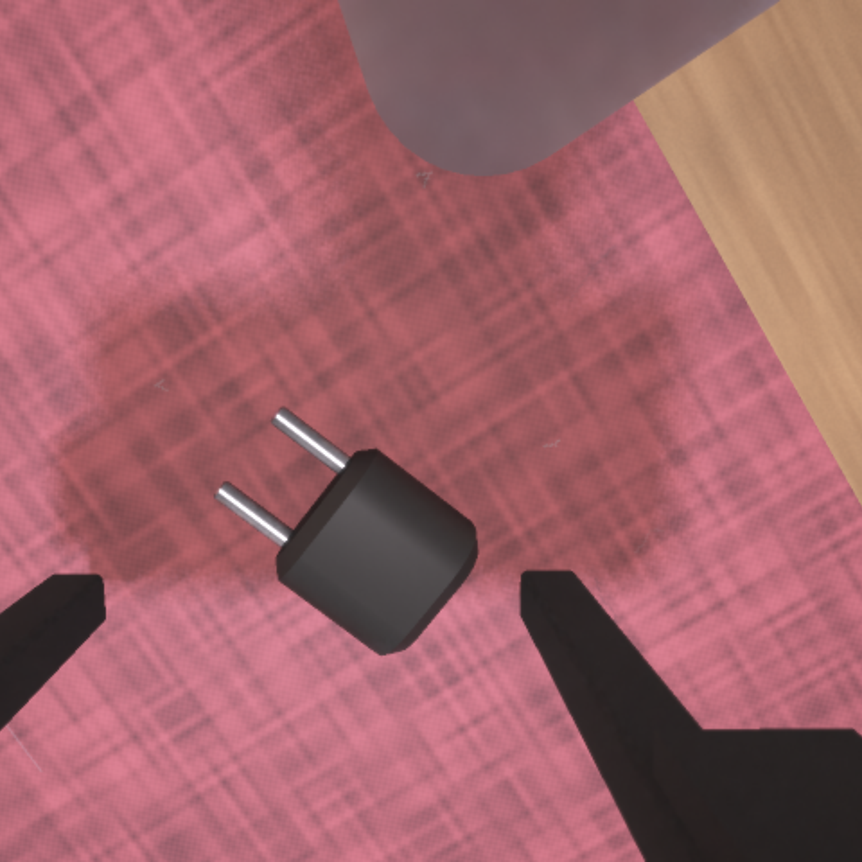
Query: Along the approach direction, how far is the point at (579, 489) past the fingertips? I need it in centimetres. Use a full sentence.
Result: The point at (579, 489) lies ahead of the gripper tips, along the gripper axis, by 1.4 cm.
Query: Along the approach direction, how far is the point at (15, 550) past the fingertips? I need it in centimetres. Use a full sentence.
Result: The point at (15, 550) lies ahead of the gripper tips, along the gripper axis, by 1.4 cm.
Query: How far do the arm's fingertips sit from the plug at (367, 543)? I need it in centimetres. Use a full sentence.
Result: Measured at the fingertips, my distance to the plug at (367, 543) is 2.0 cm.
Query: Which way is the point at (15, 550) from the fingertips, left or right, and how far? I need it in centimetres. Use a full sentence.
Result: The side-to-side move that centers the gripper on the point at (15, 550) is 6.8 cm to the left.
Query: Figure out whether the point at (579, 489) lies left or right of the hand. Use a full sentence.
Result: Aligning the TCP with the point at (579, 489) requires a shift to the right.
